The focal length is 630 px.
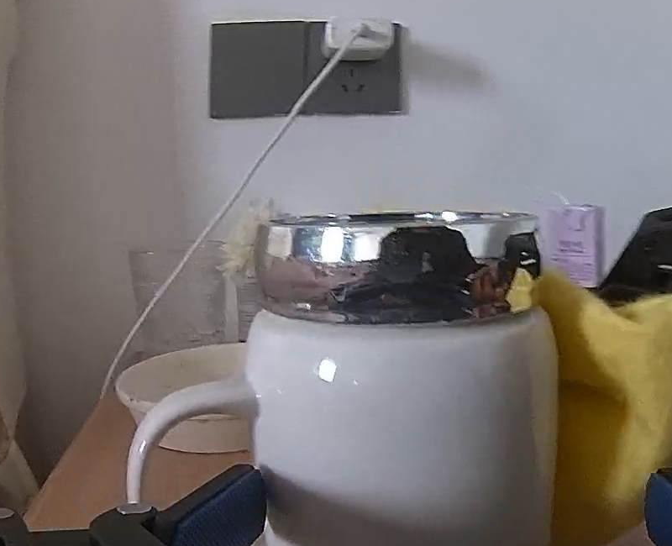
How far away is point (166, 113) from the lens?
52.9 cm

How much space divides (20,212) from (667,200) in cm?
63.6

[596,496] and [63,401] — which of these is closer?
[596,496]

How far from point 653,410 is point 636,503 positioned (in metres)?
0.030

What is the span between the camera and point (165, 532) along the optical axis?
0.099m

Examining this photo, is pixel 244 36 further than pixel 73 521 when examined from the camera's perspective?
Yes

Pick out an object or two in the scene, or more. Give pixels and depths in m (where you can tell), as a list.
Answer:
- cloth (619, 407): 0.151 m
- white mug (408, 458)
- shallow white bowl (200, 436)

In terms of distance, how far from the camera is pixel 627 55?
0.565 metres

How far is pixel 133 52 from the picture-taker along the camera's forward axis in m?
0.517

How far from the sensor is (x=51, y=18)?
0.501 metres

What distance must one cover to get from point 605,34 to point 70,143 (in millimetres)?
518

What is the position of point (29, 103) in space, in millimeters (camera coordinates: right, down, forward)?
(-282, -154, 508)

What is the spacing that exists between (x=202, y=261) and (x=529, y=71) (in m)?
0.349

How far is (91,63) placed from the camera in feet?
1.682

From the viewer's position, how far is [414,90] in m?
0.552

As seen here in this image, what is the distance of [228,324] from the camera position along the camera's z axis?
20.58 inches

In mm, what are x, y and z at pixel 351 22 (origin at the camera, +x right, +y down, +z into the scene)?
(6, -200, 475)

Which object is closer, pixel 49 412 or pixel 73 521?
pixel 73 521
